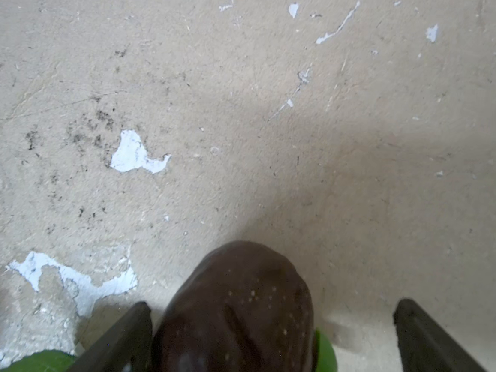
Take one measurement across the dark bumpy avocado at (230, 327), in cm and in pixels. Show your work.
Physical size ≈ 5.1 cm
Edges: (159, 327), (313, 327)
Size in pixels = 313 - 159 = 154 px
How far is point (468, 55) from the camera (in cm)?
14.4
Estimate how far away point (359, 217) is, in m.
0.138
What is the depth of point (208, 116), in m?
0.151
